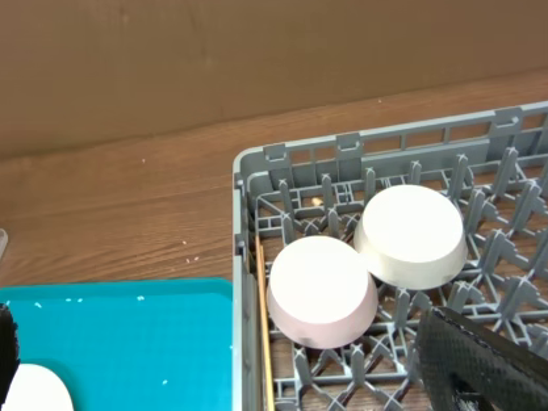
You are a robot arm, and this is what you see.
In reality, the white bowl at 321,288 is 11 cm wide.
